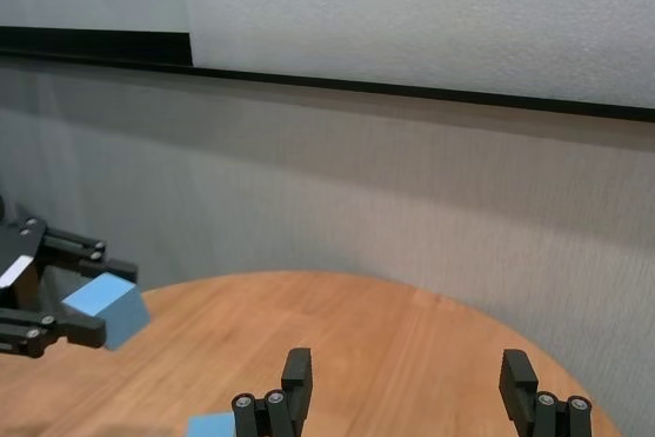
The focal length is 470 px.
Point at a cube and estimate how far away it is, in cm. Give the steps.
Location: (111, 298)
Endpoints: (87, 282), (136, 331)
Apparent span = √((136 − 87)² + (331 − 282)²) = 69 px
Physical span ≈ 4.2 cm
Depth = focal length × physical span ÷ apparent span = 470 × 4.2 ÷ 69 = 28.6 cm
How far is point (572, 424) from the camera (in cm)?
13.3
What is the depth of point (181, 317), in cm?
52.4
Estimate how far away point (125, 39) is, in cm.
73.4
